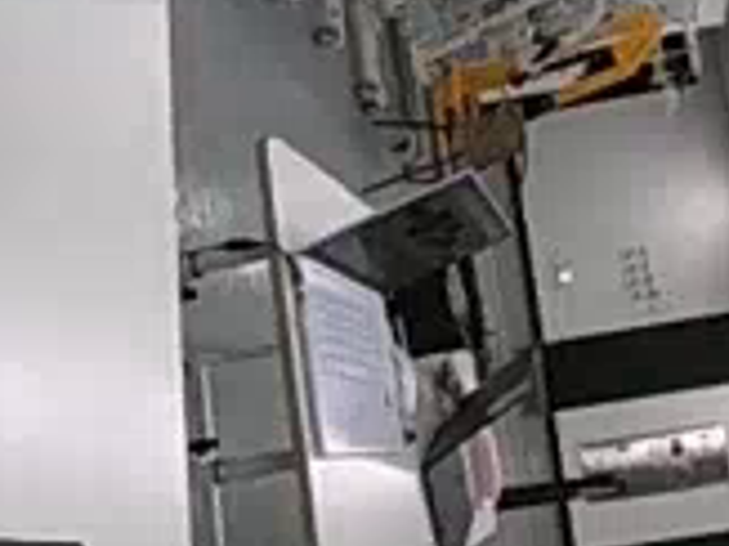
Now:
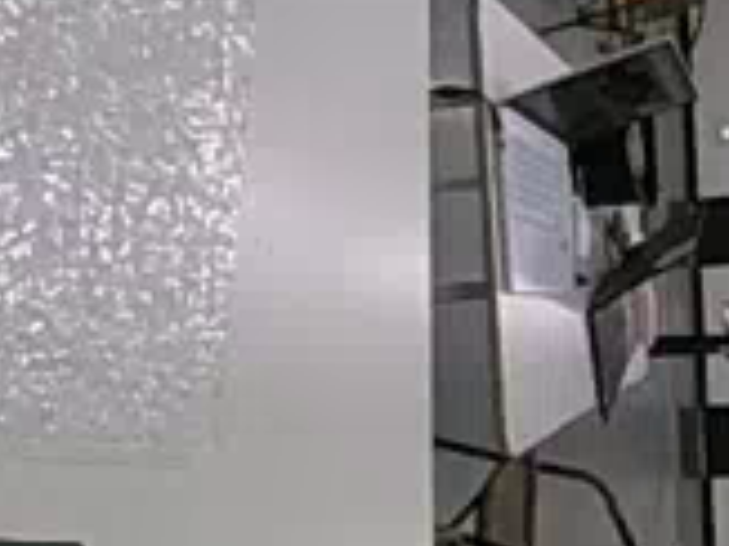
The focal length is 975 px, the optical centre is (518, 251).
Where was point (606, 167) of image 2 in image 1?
[426, 313]
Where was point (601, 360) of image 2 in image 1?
[440, 520]
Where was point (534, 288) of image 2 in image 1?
[353, 449]
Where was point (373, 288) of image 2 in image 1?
[97, 466]
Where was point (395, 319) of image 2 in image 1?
[134, 502]
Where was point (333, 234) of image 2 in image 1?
[30, 404]
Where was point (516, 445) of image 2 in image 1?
out of view
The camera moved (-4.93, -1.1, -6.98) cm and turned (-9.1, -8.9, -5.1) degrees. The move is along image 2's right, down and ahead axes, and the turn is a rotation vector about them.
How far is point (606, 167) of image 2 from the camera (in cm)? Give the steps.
Match in image 1: (426, 313)
Lens distortion: small
With the camera's turn undone = (426, 313) rotated by (9.1, 8.9, 5.1) degrees = (580, 156)
Shift in x = 580 − 606 = -26 px
Pixels from centre = 580 − 518 = 62 px
Depth = (focal length × move right − pixels from centre × move ahead) / shift = (975 × (-4.93) − 62 × (-6.98)) / (-26) = (-4806.75 − (-432.76)) / (-26) = -4373.99 / (-26) = 168.2 cm
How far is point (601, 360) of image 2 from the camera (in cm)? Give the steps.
Match in image 1: (440, 520)
Lens distortion: small
With the camera's turn undone = (440, 520) rotated by (9.1, 8.9, 5.1) degrees = (576, 358)
Shift in x = 576 − 601 = -25 px
Pixels from centre = 576 − 518 = 58 px
Depth = (focal length × move right − pixels from centre × move ahead) / shift = (975 × (-4.93) − 58 × (-6.98)) / (-25) = (-4806.75 − (-404.84)) / (-25) = -4401.91 / (-25) = 176.1 cm
